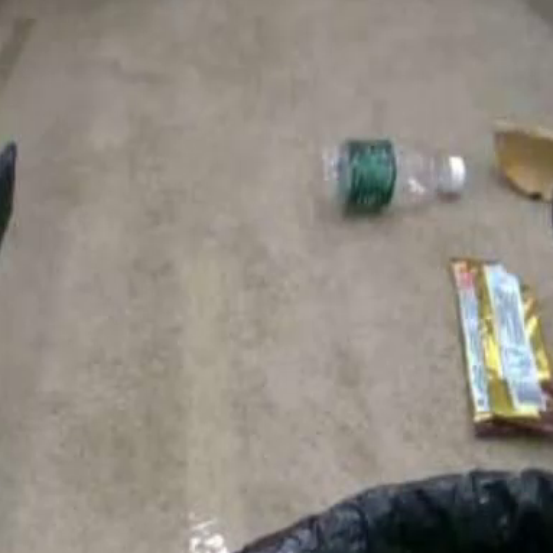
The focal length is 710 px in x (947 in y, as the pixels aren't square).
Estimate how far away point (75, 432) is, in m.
0.619
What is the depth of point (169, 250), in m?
0.814
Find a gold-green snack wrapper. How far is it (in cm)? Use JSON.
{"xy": [511, 384], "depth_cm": 61.7}
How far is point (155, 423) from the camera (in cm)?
62.2
